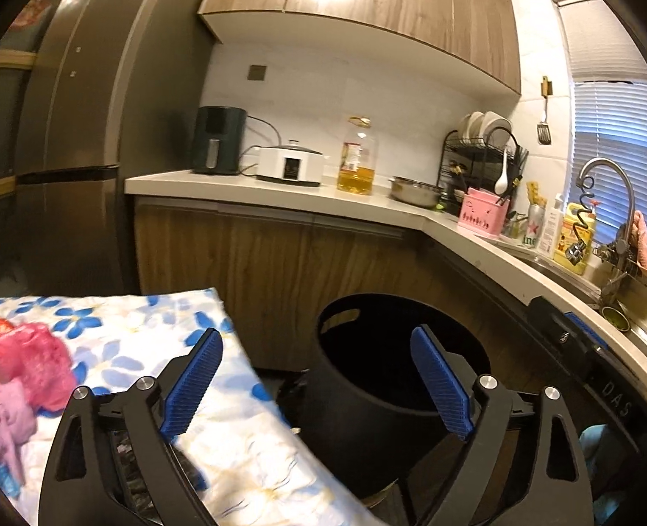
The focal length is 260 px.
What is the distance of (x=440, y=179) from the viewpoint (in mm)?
1268

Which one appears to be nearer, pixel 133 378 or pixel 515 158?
pixel 133 378

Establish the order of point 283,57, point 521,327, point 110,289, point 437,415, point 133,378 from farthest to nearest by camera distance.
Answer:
point 283,57 → point 110,289 → point 521,327 → point 133,378 → point 437,415

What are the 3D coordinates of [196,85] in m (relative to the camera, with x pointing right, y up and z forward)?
(-0.599, 0.847, 0.905)

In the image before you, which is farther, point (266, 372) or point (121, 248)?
point (266, 372)

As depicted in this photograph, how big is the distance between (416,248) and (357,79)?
91.7 centimetres

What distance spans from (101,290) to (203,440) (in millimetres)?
804

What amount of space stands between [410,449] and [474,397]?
206mm

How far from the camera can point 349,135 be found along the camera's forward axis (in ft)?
3.29

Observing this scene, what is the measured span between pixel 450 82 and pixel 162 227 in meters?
1.52

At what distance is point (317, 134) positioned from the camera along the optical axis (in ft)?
3.78

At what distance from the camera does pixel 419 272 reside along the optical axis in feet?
2.62

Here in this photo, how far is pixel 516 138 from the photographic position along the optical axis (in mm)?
896

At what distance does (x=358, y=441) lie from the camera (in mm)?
209

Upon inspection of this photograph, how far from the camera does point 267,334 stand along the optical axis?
2.929 feet

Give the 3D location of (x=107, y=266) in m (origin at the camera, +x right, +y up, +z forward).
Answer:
(-0.697, -0.011, 0.617)

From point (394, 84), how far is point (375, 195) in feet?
2.13

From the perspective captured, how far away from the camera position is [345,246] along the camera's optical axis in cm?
79.4

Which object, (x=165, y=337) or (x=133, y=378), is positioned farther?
(x=165, y=337)

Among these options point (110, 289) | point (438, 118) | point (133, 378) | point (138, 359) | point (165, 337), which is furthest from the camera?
point (438, 118)

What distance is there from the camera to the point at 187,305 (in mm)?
393

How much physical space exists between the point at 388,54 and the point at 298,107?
0.53m

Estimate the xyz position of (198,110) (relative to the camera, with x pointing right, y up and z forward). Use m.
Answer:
(-0.529, 0.650, 0.869)
